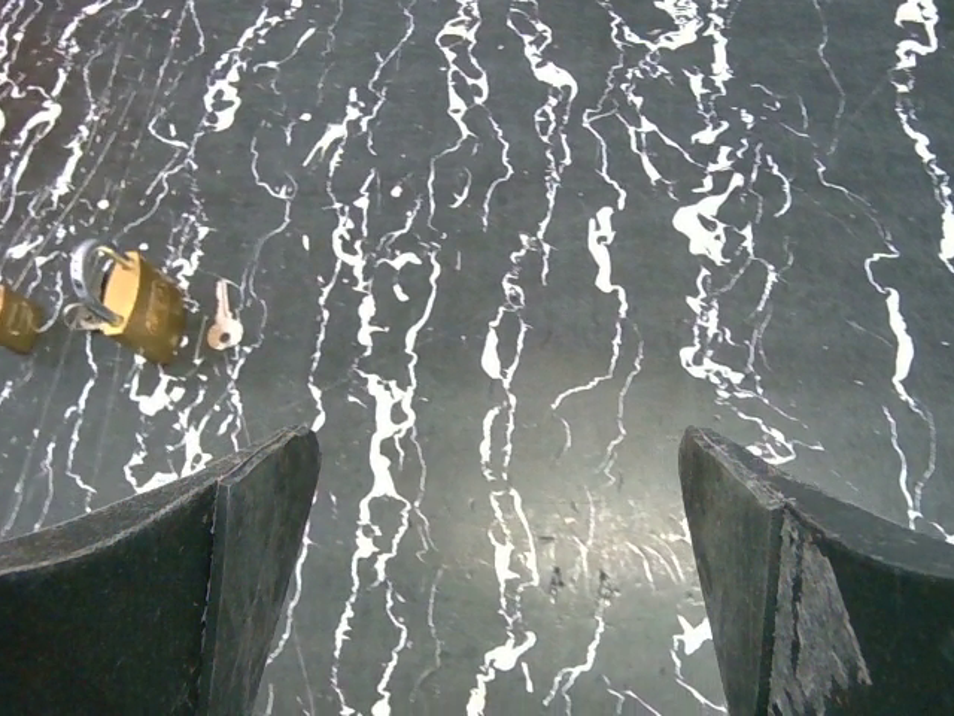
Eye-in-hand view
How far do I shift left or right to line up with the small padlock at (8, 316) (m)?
Left 0.274 m.
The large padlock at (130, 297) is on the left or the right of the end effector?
Left.
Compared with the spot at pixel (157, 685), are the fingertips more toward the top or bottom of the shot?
Top.
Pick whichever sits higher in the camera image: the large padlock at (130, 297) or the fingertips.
The large padlock at (130, 297).
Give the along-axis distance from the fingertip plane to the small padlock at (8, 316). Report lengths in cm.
16.5 cm.
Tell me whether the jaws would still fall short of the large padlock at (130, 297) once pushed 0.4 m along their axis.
No.
